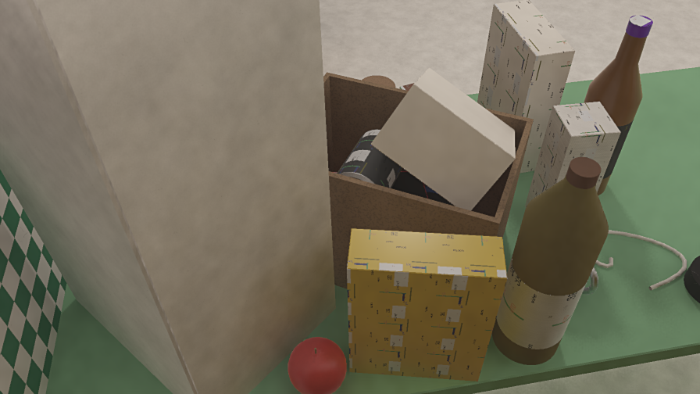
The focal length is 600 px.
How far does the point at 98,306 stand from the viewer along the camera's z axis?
2.505 ft

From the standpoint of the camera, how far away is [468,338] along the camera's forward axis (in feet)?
2.29

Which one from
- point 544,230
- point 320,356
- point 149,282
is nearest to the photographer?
point 149,282

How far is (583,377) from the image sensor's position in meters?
1.46

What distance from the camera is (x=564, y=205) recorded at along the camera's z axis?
609 millimetres

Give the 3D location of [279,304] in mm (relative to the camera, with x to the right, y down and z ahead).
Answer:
(-84, 128, 715)

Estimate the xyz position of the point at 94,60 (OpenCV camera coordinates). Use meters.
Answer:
(-0.161, -0.086, 0.379)

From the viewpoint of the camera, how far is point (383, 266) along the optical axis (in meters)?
0.63

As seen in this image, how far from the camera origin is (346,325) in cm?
83.0

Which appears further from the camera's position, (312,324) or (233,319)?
(312,324)

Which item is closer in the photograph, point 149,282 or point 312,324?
point 149,282

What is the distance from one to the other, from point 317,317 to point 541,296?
0.983ft

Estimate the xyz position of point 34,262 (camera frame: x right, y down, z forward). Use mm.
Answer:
(-414, 86, 787)

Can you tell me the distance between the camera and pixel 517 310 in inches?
28.45

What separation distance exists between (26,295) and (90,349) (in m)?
0.12

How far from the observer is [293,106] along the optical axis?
0.56 metres

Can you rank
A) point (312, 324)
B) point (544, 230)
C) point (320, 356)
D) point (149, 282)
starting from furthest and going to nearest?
1. point (312, 324)
2. point (320, 356)
3. point (544, 230)
4. point (149, 282)

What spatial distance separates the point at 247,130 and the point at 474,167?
0.29m

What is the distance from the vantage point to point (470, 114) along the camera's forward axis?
0.72 m

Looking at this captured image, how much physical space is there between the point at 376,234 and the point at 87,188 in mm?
303

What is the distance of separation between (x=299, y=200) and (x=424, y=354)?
0.25 metres

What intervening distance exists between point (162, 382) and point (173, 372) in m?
0.11
